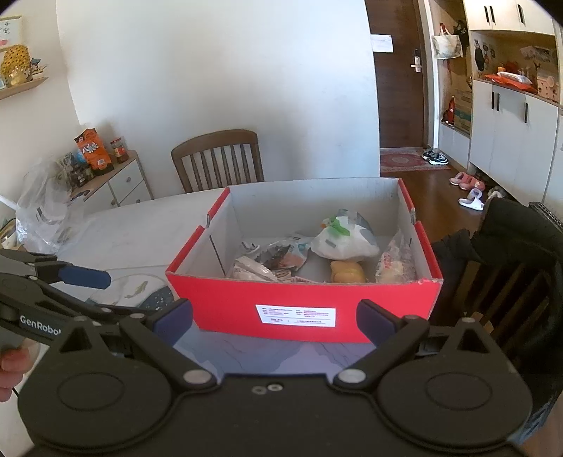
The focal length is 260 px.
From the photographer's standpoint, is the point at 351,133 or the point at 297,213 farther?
the point at 351,133

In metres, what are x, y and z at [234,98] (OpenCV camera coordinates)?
(-0.197, -0.674, 1.103)

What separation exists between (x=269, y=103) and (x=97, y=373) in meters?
1.265

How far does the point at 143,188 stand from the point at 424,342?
4.994ft

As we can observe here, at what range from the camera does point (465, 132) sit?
184.0cm

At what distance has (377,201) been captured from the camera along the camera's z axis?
38.1 cm

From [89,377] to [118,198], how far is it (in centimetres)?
131.3

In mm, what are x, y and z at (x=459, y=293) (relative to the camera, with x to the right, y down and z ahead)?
(502, 146, 580)

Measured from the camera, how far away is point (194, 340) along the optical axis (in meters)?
0.319

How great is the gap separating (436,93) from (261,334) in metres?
3.003

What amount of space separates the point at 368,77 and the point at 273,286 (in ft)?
3.911

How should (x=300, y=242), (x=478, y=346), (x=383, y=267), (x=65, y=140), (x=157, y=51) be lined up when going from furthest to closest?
(x=65, y=140) → (x=157, y=51) → (x=300, y=242) → (x=383, y=267) → (x=478, y=346)

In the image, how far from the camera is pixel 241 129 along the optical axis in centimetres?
120.1

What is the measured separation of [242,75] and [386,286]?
1177mm

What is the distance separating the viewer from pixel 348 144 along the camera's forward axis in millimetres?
1219

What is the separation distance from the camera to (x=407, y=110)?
2.419m

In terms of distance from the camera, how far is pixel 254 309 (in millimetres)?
267

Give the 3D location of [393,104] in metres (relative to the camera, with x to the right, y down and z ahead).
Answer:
(1.291, -1.497, 2.398)

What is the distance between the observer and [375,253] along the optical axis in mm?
310

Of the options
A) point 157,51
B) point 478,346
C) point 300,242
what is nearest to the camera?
point 478,346

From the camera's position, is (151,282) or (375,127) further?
(375,127)

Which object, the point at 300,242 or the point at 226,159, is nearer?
the point at 300,242

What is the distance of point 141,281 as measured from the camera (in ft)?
1.430
